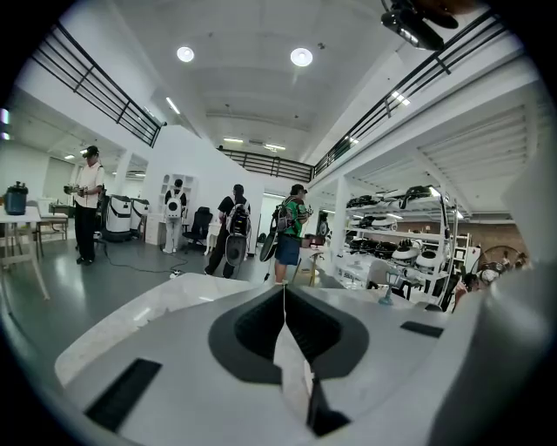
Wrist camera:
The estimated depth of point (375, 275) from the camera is 1.215 m.
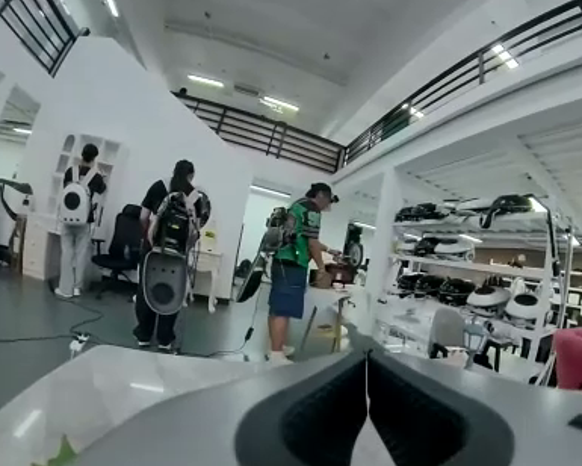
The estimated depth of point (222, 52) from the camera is 5.340 m.
